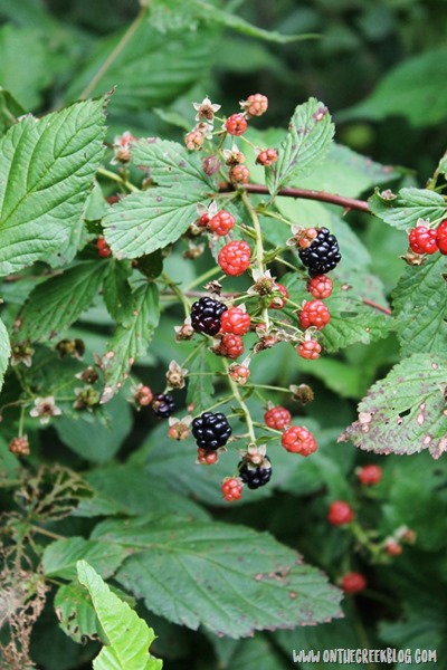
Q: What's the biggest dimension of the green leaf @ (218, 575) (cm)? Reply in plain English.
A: The actual length of the green leaf @ (218, 575) is close to 9.3 centimetres.
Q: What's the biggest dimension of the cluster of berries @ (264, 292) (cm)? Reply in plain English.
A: The actual length of the cluster of berries @ (264, 292) is close to 11.8 centimetres.
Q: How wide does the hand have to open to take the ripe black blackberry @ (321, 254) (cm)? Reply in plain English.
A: To fit around the ripe black blackberry @ (321, 254), the fingers should spread 1.3 centimetres.
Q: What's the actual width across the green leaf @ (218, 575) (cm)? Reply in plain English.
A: For the green leaf @ (218, 575), the width is 3.8 centimetres.
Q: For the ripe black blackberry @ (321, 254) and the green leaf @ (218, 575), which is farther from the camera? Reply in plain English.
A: Of the ripe black blackberry @ (321, 254) and the green leaf @ (218, 575), the one farther from the camera is the green leaf.
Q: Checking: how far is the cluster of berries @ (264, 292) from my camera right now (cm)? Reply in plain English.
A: From the viewpoint of this photo, the cluster of berries @ (264, 292) is 40.0 centimetres away.
